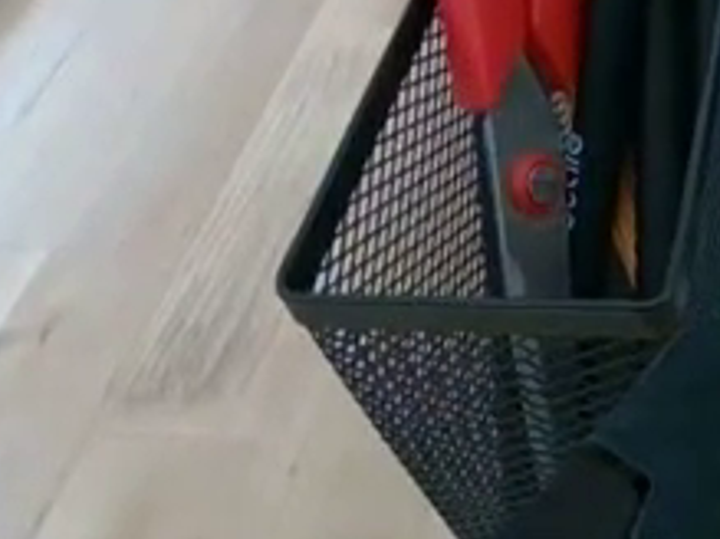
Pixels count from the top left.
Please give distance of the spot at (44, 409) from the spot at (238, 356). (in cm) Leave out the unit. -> 5.1
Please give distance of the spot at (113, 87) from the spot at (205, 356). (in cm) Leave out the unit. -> 13.6
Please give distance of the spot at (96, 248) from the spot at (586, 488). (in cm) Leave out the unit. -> 27.7
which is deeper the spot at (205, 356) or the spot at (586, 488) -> spot at (205, 356)
